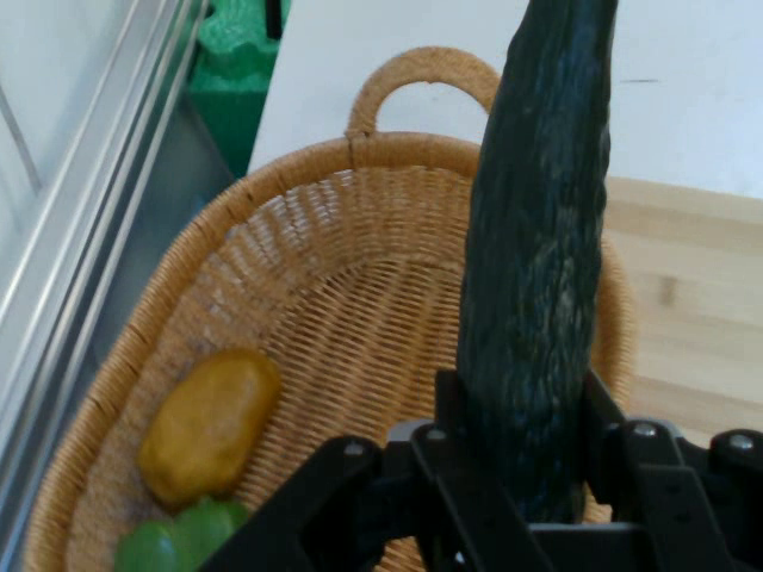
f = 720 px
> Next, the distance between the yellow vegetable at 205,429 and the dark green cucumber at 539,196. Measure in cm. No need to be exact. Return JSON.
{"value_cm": 28}
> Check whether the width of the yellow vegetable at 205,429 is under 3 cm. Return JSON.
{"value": false}
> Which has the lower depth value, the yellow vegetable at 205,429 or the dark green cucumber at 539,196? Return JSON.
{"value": "dark green cucumber"}
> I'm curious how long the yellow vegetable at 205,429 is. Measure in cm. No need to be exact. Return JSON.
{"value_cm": 9}
